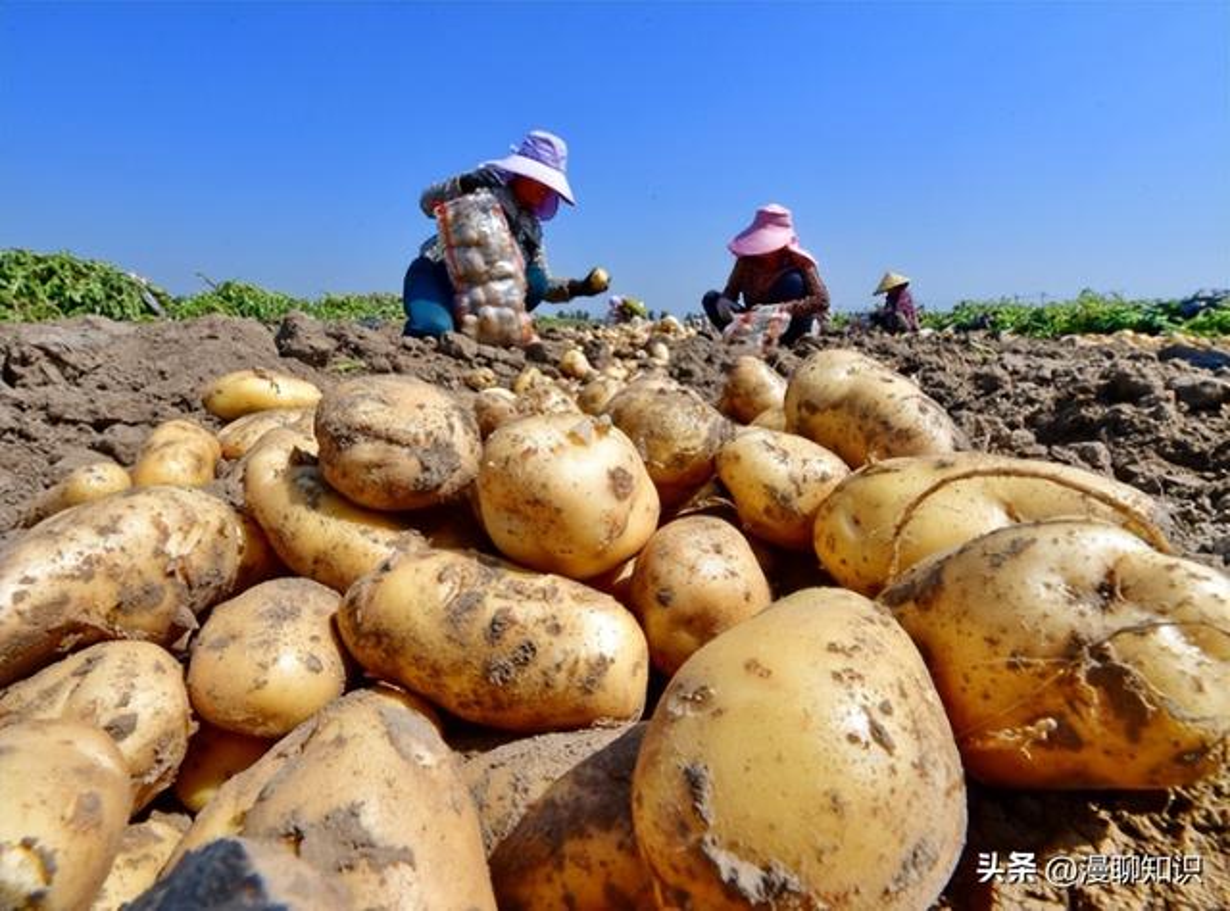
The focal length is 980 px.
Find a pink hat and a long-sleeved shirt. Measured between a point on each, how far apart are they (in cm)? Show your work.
Pink hat: at (541, 162), depth ≈ 425.1 cm
Long-sleeved shirt: at (512, 214), depth ≈ 417.4 cm
Difference across the image ≈ 27.1 cm
Depth difference = 425.1 - 417.4 = 7.7 cm
Distance = √(difference across the image² + depth difference²) = √(27.1² + 7.7²) = 28.2 cm
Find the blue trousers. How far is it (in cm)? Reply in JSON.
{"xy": [441, 296], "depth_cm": 406.9}
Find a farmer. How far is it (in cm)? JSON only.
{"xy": [525, 220], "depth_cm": 424.3}
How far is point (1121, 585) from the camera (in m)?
1.458
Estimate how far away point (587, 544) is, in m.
1.725
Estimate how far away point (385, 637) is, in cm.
165.3
